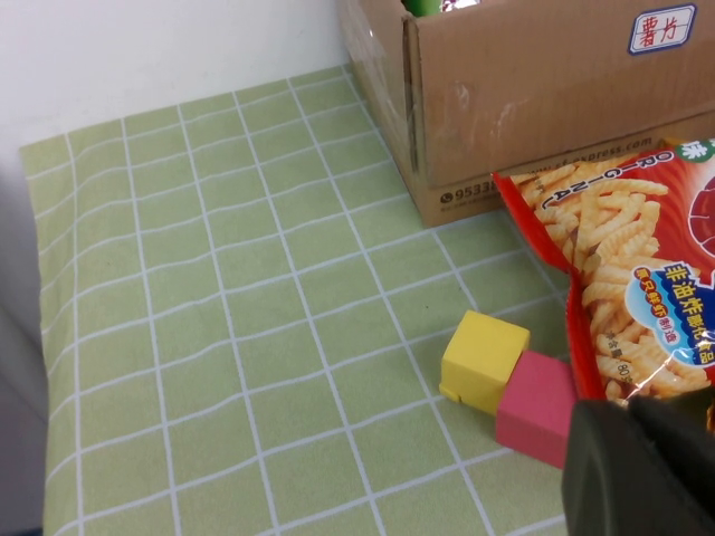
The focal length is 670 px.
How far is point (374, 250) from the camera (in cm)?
45.3
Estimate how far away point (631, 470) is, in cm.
8.6
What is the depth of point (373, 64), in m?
0.458
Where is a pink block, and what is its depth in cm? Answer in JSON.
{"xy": [536, 408], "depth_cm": 32.4}
